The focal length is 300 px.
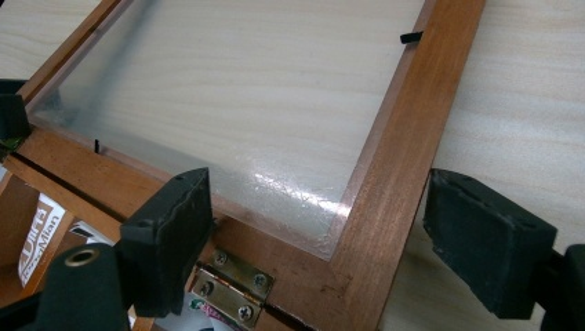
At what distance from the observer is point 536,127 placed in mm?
119

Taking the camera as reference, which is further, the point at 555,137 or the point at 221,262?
the point at 555,137

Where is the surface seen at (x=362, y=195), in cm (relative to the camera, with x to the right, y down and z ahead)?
(2.1, 0.9, 9.1)

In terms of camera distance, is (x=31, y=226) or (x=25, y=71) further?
(x=25, y=71)

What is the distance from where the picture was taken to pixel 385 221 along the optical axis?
85mm

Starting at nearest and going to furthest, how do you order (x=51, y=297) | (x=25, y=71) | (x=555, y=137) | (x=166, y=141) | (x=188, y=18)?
1. (x=51, y=297)
2. (x=555, y=137)
3. (x=166, y=141)
4. (x=188, y=18)
5. (x=25, y=71)

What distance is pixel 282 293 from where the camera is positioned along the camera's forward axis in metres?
0.084

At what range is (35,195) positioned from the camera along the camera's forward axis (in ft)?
0.535

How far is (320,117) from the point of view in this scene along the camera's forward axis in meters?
0.155

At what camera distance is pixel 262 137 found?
165 mm

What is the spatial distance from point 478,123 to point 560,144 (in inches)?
1.13

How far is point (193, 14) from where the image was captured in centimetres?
22.3

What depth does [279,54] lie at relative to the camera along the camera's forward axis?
17.9 centimetres

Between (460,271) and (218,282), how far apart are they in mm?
68

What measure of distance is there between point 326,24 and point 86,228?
158 mm

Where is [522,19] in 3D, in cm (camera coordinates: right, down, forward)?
(10.3, -6.5, 13.3)

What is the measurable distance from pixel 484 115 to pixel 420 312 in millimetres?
86

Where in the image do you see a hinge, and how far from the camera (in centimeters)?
[229,286], 8.9 centimeters
